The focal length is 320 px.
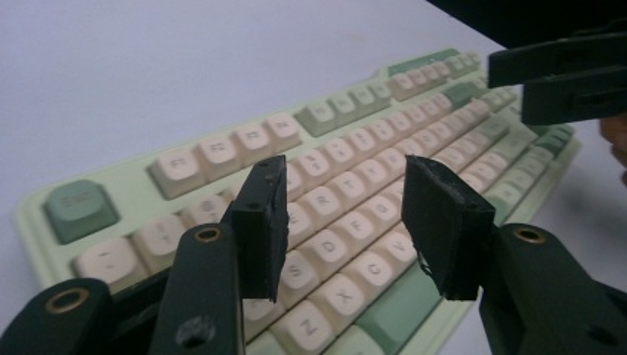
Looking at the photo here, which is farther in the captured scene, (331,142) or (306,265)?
(331,142)

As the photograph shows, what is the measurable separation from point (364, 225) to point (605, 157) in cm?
33.1

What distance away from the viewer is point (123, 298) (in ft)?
0.216

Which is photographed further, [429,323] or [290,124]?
[290,124]

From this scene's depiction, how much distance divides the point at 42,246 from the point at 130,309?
70 mm

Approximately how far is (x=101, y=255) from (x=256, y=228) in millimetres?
65

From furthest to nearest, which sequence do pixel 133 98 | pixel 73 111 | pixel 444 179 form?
pixel 133 98 > pixel 73 111 > pixel 444 179

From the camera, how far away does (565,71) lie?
20.4 centimetres

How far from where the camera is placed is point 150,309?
0.220 ft

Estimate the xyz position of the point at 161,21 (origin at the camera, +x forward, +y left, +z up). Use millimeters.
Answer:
(278, 132, 137)

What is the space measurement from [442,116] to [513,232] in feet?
0.598

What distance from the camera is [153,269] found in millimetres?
110

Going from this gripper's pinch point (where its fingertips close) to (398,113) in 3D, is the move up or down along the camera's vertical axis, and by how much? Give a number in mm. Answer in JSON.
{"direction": "up", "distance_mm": 44}

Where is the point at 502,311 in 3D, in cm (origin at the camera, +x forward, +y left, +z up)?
(6.7, -4.0, -2.8)

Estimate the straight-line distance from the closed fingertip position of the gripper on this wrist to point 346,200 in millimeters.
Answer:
45

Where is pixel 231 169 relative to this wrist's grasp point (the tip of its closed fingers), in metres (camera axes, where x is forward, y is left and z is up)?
(0.036, 0.048, 0.006)

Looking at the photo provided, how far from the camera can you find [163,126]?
0.649 feet

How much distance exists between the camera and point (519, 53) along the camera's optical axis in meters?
0.209

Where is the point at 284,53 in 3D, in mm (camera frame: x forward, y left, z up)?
(295, 27, 114)

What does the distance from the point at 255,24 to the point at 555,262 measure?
32.4cm

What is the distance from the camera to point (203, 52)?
26.2cm

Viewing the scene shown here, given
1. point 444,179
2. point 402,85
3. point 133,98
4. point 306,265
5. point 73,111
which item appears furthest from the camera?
point 402,85

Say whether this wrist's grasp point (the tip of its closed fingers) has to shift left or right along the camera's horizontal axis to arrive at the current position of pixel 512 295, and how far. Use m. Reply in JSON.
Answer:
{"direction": "right", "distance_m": 0.027}

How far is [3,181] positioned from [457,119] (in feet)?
0.873

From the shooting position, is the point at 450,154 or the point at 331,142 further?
the point at 450,154

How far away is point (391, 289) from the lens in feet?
0.443

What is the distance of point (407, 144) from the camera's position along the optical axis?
0.195 metres
